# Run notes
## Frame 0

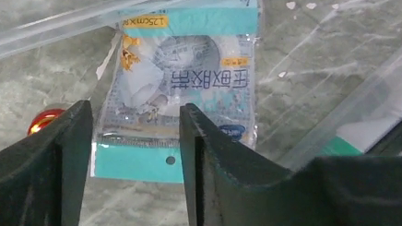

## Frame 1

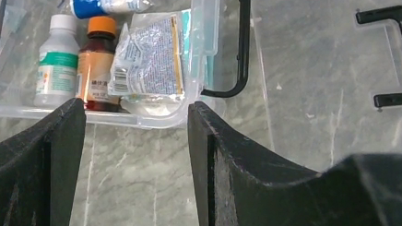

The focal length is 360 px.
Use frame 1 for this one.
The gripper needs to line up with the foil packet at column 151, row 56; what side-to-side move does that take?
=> Right: 4 mm
